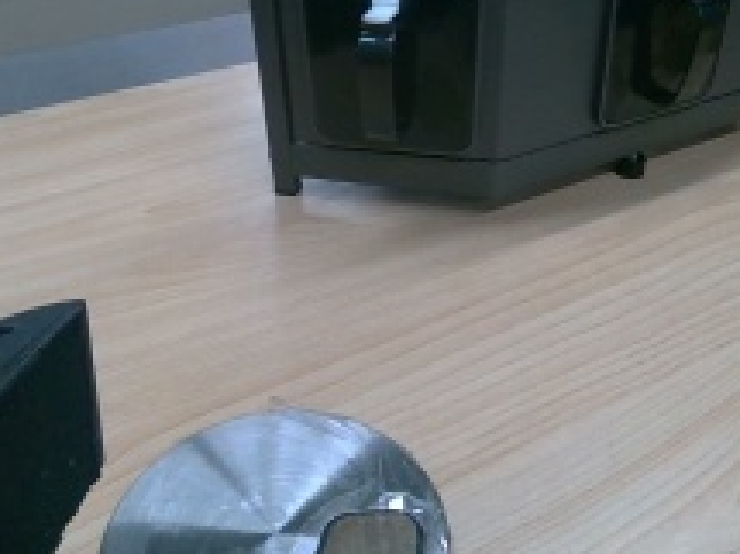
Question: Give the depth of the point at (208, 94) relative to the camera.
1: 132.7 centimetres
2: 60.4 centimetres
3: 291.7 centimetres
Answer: 2

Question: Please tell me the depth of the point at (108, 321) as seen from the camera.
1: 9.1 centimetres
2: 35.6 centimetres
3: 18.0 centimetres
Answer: 2

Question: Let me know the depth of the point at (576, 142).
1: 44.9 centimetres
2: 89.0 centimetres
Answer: 1

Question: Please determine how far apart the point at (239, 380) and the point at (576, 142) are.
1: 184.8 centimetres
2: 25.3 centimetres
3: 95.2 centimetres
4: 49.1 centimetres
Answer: 2

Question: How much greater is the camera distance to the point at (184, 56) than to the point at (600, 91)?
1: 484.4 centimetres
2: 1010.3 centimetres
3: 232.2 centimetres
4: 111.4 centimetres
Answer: 4

